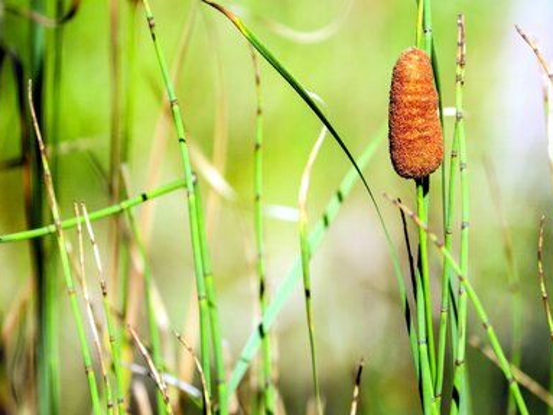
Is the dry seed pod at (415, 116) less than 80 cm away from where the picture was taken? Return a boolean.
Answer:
True
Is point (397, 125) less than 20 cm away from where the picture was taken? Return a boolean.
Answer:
False
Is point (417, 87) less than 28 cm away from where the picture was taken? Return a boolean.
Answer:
False
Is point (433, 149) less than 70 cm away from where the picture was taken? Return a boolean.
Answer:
True
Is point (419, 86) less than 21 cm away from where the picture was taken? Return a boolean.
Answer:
False
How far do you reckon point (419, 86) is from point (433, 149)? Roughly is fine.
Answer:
1 in
